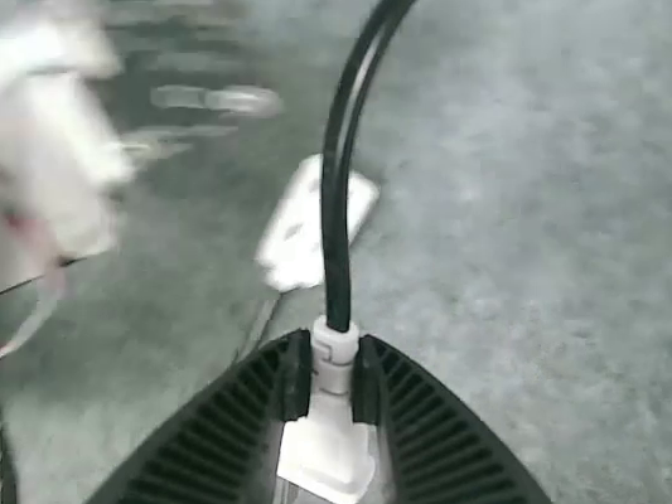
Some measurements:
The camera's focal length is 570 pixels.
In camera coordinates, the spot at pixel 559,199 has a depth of 25 cm.
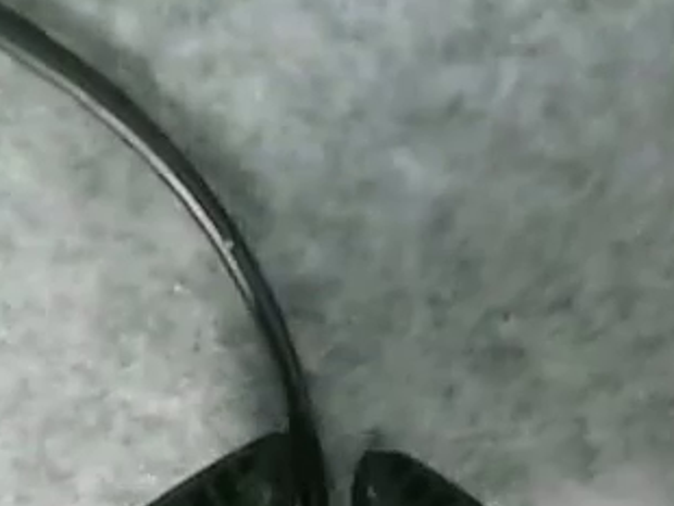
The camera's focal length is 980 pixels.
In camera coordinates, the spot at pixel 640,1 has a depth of 11 cm.
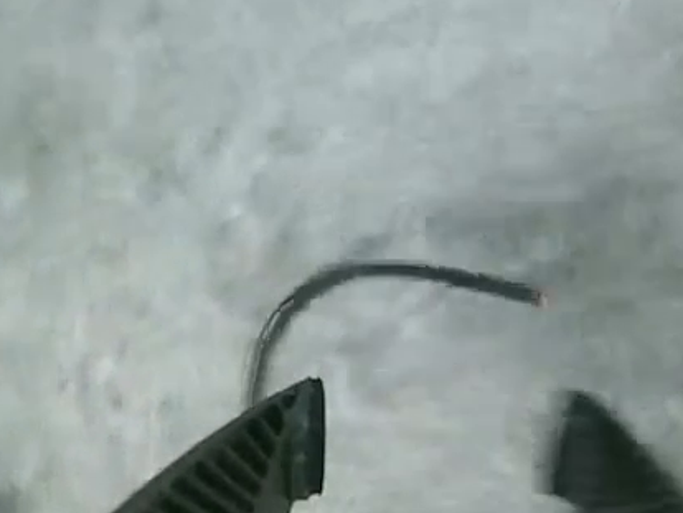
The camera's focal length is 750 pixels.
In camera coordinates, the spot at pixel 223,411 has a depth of 18 cm.
